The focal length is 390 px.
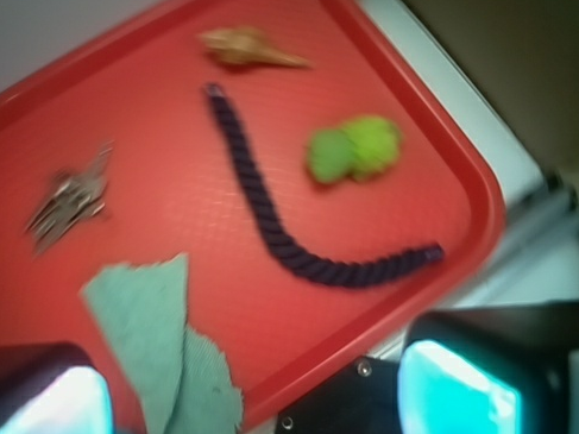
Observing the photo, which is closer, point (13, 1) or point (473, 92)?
point (13, 1)

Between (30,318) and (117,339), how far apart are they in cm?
6.9

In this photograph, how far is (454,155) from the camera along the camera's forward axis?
29.4cm

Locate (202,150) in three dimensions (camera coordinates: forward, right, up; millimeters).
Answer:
(293, -65, 50)

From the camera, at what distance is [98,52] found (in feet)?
0.960

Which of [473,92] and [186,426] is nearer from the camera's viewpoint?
[186,426]

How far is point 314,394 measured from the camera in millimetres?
254

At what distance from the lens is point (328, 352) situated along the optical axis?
0.263m

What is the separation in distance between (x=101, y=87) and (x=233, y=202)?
0.143 meters

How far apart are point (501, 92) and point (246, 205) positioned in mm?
214

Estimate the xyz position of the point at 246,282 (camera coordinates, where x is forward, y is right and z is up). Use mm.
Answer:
(277, -30, -46)

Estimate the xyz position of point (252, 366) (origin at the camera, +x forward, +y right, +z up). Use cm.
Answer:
(26.8, -2.5, -10.3)

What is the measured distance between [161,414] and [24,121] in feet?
0.801

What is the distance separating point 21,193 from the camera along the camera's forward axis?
0.279 m

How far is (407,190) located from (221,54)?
17.6 cm

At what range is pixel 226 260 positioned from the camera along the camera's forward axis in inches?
10.98

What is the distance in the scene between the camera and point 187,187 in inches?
11.29

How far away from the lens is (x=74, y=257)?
0.273 m

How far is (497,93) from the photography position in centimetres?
30.8

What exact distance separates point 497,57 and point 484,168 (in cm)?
8.5
